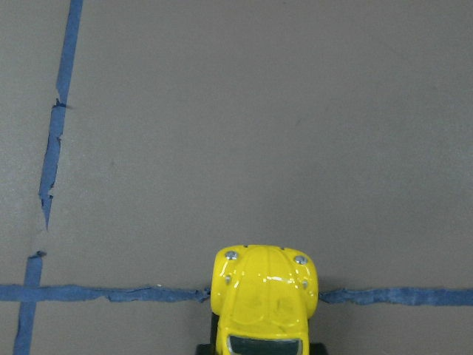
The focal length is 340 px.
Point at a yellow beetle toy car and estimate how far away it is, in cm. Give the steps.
Position in the image: (264, 285)
Endpoints: (211, 299), (317, 299)
Apparent size = 317 - 211 = 106 px
Actual size ≈ 4.6 cm
Distance from the camera = focal length · actual size / apparent size = 340 · 4.6 / 106 = 14.8 cm
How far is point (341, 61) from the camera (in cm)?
23.9
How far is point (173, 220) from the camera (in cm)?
21.5
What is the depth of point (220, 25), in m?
0.253
